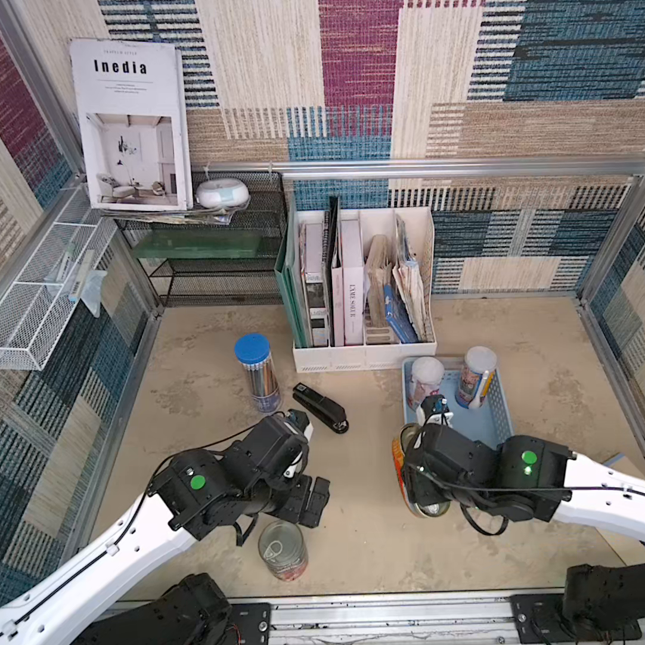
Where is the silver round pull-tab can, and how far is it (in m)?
(281, 545), 0.735 m
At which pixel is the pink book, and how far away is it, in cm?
(349, 313), 101.3 cm
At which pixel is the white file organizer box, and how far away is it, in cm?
(365, 281), 95.7 cm
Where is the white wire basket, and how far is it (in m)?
(47, 292), 0.766 m
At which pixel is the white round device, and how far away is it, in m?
(217, 192), 0.874 m
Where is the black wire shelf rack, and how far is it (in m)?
(203, 257), 0.994 m
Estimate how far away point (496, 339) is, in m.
1.146
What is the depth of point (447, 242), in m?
1.150
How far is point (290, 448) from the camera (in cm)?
54.2
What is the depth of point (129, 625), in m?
0.548
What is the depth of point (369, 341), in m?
1.139
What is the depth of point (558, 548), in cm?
82.8
